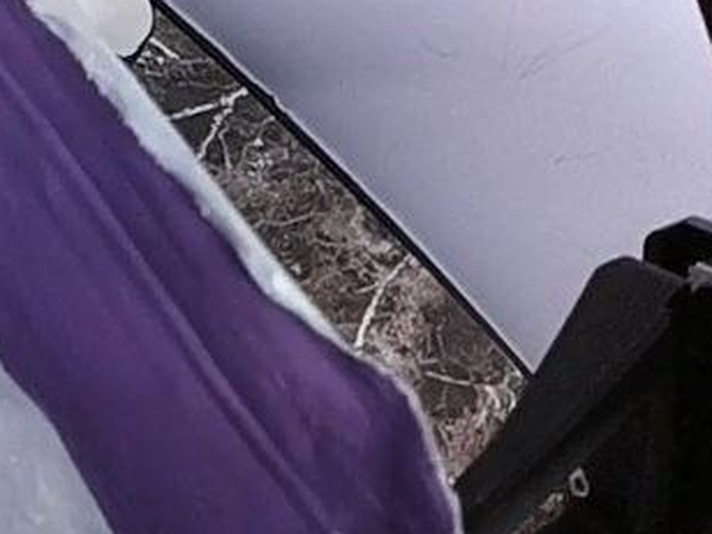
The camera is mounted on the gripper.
<question>Would point <343, 193> be more than 90 centimeters from the camera in this shot? Answer yes or no.</question>
<answer>No.</answer>
<question>Check if point <156, 518> is closer to camera than point <558, 456>. Answer yes or no.</question>
<answer>Yes.</answer>
<question>I want the one farther from the camera, point <604, 308> or point <553, 70>.</question>
<answer>Point <553, 70>.</answer>
<question>Measured from the camera, is point <562, 109> farther than point <710, 285>? Answer yes or no.</question>
<answer>Yes.</answer>
<question>What's the distance between point <604, 308> and point <156, 518>?</question>
<answer>8.7 centimeters.</answer>
<question>Compute the norm of the vector from point <710, 285> to point <562, 109>.</question>
<answer>45.9 centimeters.</answer>
